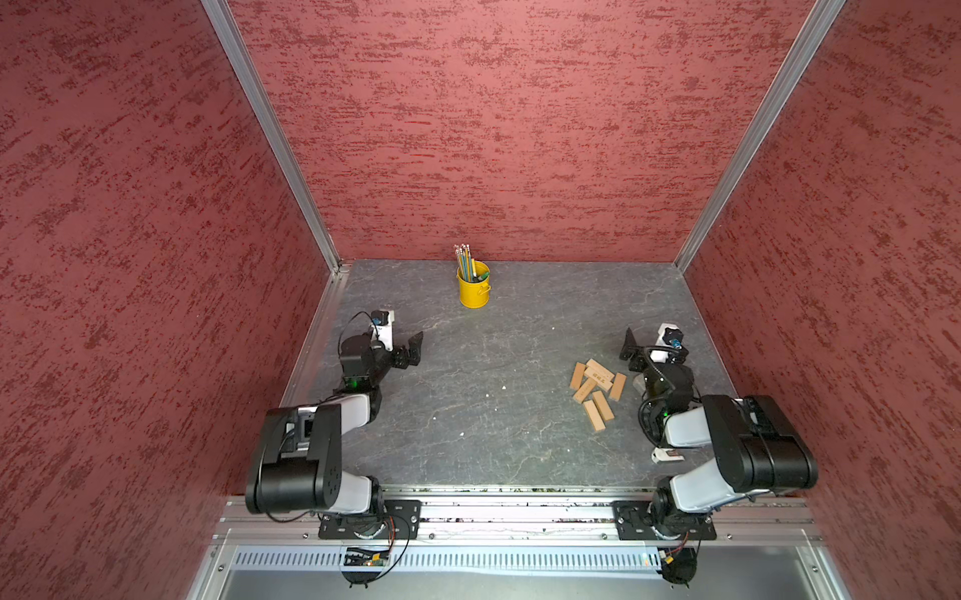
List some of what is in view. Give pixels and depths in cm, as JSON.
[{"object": "bundle of coloured pencils", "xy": [468, 268], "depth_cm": 105.3}, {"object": "small white adapter box", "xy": [659, 454], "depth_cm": 82.3}, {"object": "yellow metal bucket", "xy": [474, 294], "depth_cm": 106.0}]
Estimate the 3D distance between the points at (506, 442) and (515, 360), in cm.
22.3
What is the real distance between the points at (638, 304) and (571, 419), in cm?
45.4
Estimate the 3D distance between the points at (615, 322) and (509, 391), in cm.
40.0
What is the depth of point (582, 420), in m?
0.90
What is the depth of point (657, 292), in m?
1.17
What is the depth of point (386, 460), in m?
0.84
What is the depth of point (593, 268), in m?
1.23
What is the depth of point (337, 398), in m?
0.61
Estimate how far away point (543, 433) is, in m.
0.88
